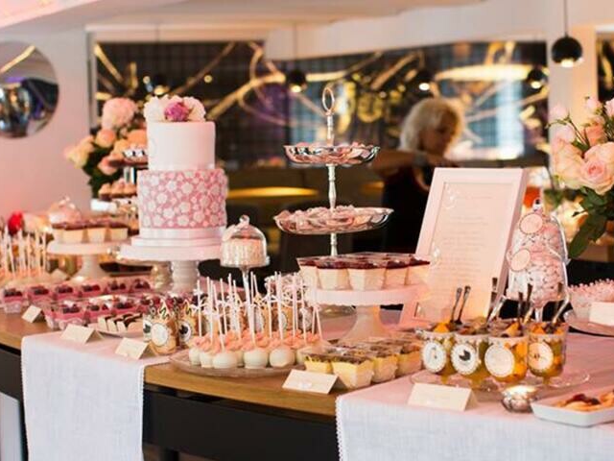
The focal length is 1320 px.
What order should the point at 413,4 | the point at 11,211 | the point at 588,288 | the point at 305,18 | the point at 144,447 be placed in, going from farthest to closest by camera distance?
the point at 305,18
the point at 413,4
the point at 11,211
the point at 144,447
the point at 588,288

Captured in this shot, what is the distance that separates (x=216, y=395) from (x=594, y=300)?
2.70 feet

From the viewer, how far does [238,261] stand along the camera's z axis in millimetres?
3421

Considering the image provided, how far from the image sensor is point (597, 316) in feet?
8.67

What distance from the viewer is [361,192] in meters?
11.4

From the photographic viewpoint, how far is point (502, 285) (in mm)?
3149

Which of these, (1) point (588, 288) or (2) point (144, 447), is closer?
(1) point (588, 288)

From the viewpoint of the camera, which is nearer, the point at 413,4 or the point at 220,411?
the point at 220,411

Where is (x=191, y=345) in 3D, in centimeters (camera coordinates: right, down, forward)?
(-26, 26, 300)

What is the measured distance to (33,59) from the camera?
6.57m

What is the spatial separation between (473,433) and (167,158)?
171 centimetres

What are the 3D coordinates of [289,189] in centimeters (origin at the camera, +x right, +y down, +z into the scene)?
(-15, -36, 1155)

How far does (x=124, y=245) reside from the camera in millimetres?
3840

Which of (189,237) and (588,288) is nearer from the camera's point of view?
(588,288)

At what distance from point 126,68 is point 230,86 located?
1.22 m

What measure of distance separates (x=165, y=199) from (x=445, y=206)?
84 centimetres

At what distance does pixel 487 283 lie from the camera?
319cm

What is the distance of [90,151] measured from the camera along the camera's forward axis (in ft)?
17.9

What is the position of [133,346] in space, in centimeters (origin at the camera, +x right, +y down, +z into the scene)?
(-41, 28, 320)

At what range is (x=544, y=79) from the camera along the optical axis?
1289 cm

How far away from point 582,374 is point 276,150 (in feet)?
43.4

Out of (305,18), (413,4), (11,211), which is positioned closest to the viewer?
(11,211)

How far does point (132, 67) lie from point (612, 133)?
1268 cm
